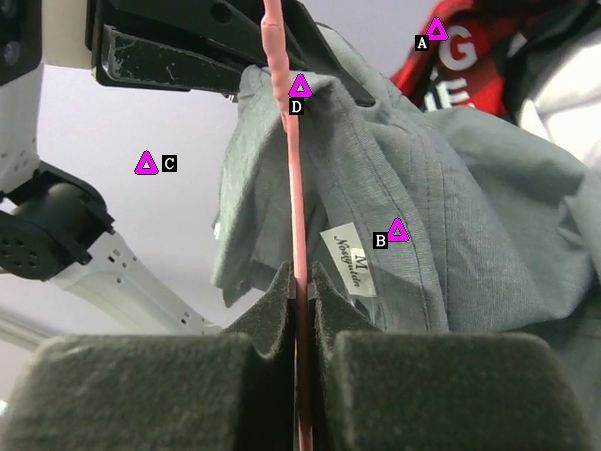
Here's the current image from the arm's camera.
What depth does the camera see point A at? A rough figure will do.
30 cm
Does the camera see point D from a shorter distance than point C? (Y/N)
Y
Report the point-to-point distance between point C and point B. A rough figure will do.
63 cm
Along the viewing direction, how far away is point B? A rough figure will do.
16 cm
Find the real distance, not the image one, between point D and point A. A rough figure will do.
22 cm
